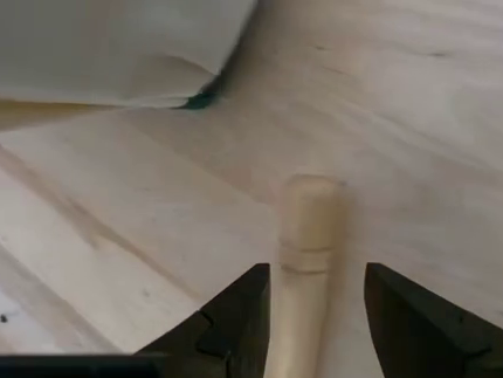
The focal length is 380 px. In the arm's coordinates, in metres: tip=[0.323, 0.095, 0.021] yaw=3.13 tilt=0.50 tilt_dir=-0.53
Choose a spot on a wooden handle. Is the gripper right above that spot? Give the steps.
Wooden handle: at (312, 198)
Going straight down, the gripper lands at: (337, 260)
Gap right in the image ≈ -0.009 m
Gap up in the image ≈ 0.021 m
Image right, in the arm's axes = (cos(yaw), sin(yaw)) = (cos(3.13), sin(3.13)) = (-1.000, 0.012)
Image up, in the arm's axes = (-sin(yaw), cos(yaw)) = (-0.012, -1.000)
Move = gap right * image right + gap up * image up = -0.009 * (-1.000, 0.012) + 0.021 * (-0.012, -1.000) = (0.009, -0.021) m
Target = tip + move = (0.323, 0.095) + (0.009, -0.021) = (0.332, 0.074) m
Distance to move = sqrt(0.009^2 + (-0.021)^2) = 0.023 m
Lined up (within 0.02 m)? 0.023 >= 0.02, so no
